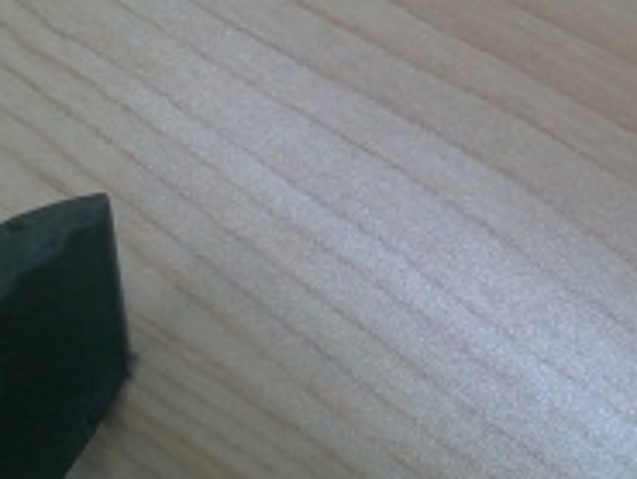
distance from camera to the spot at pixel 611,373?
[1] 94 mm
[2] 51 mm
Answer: [1] 94 mm
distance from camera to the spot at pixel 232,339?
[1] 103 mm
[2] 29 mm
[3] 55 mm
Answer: [1] 103 mm
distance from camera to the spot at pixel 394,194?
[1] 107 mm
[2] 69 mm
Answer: [1] 107 mm
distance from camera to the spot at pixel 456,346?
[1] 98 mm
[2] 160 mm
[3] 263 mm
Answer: [1] 98 mm
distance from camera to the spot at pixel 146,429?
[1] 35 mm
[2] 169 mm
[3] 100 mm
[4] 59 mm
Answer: [3] 100 mm
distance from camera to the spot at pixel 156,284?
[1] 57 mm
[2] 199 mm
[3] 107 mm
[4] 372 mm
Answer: [3] 107 mm
